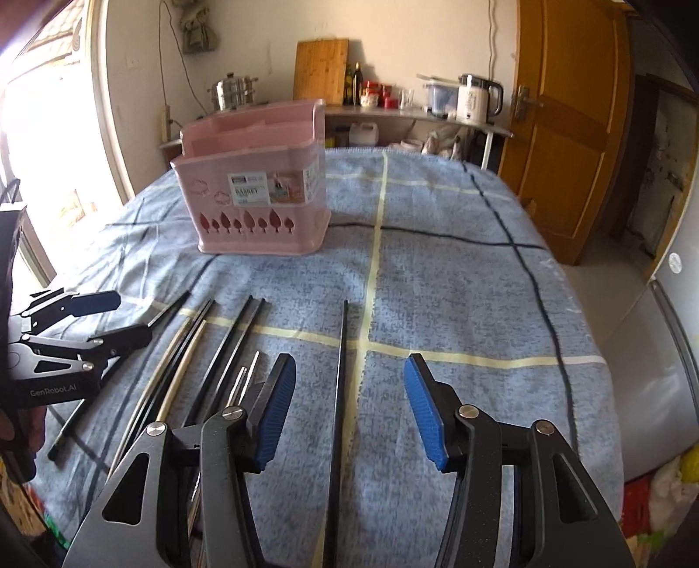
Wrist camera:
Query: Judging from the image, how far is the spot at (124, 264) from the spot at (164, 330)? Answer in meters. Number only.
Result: 0.166
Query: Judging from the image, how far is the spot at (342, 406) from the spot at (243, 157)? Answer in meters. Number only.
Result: 0.207
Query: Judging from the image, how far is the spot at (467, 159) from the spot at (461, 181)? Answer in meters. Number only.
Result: 1.188
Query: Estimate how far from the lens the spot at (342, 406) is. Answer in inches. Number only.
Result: 6.0
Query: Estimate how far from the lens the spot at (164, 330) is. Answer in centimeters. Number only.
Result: 19.2
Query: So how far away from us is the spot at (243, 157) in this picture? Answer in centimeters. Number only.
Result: 19.5
